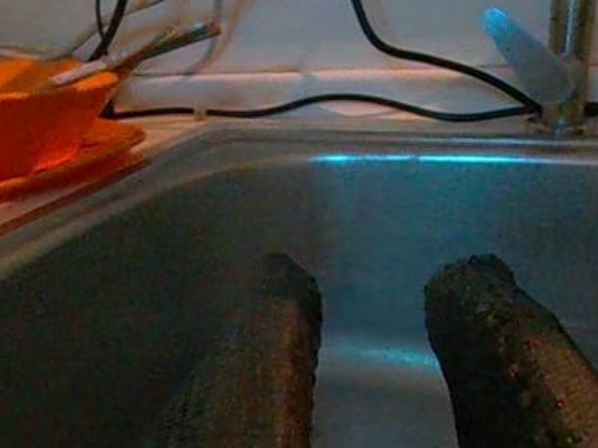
Estimate depth: the spot at pixel (401, 112).
Answer: 18.8 in from the camera.
What depth does the camera see the spot at pixel (279, 175) at?
Answer: The depth is 16.8 in.
how far is it the spot at pixel (401, 112) to the spot at pixel (331, 184)
Answer: roughly 4.0 in
I'd like the distance from the camera to the spot at pixel (425, 203).
Answer: About 16.0 in from the camera.
Let me know the depth of the spot at pixel (331, 184).
Answer: 16.7 in, roughly.
I need the actual distance from the spot at pixel (425, 203) to the spot at pixel (385, 246), not the on-screen one.
Answer: approx 1.7 in
